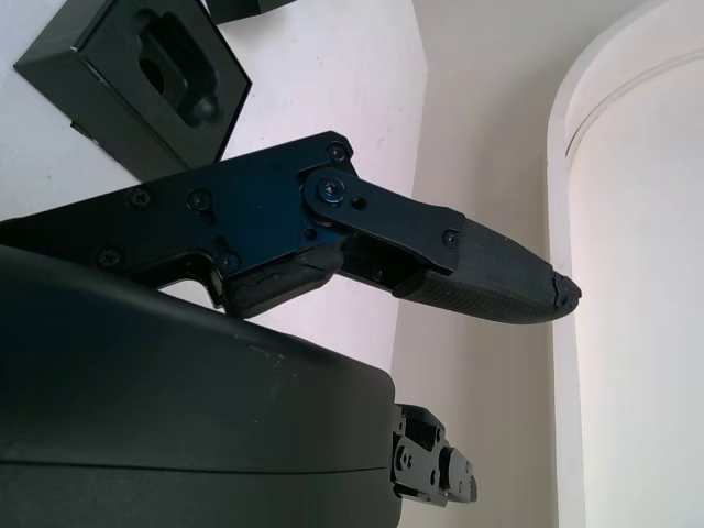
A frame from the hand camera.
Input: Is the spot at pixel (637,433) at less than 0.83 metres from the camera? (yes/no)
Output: yes
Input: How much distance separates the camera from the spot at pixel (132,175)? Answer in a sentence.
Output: The depth is 0.231 metres.
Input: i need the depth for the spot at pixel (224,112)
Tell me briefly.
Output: 0.240 metres.
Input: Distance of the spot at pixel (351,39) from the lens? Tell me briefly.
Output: Looks like 0.511 metres.
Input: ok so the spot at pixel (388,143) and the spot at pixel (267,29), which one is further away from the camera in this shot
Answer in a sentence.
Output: I think the spot at pixel (388,143).
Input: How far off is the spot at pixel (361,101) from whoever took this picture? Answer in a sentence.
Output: The spot at pixel (361,101) sits about 0.542 metres away.
